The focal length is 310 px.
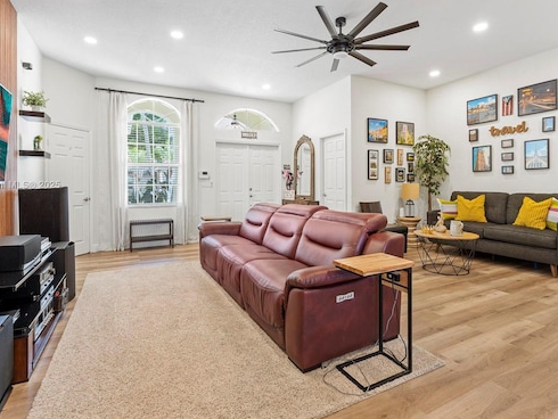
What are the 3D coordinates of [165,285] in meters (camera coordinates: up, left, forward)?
(-0.88, 1.35, 3.81)

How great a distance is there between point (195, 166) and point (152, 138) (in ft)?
3.29

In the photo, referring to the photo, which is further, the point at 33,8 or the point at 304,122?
the point at 304,122

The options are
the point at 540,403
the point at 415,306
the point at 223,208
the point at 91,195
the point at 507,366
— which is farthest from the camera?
the point at 223,208

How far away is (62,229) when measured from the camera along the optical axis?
3.28 meters

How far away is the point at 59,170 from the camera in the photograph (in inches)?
200

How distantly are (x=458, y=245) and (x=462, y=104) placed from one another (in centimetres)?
278

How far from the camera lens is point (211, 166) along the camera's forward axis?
661 centimetres

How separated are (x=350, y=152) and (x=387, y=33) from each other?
9.09ft

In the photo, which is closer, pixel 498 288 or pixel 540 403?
pixel 540 403

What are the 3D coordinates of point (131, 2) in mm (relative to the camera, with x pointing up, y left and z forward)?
(2246, 1601, 3236)

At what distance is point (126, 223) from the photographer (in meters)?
5.90

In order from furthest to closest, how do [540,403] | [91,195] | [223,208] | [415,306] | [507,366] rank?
[223,208] → [91,195] → [415,306] → [507,366] → [540,403]

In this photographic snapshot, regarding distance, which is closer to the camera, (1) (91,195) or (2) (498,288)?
(2) (498,288)

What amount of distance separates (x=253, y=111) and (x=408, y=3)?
14.0ft

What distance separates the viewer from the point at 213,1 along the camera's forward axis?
3221 mm

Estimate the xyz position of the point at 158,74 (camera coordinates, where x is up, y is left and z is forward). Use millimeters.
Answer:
(2421, 2148, 5428)

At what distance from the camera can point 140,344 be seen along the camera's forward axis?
2.46 metres

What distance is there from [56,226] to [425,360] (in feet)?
11.6

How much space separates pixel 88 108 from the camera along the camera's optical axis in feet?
17.9

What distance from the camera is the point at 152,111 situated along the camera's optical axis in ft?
20.1

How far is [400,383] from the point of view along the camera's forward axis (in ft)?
6.52

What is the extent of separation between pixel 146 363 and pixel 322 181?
5.01 metres
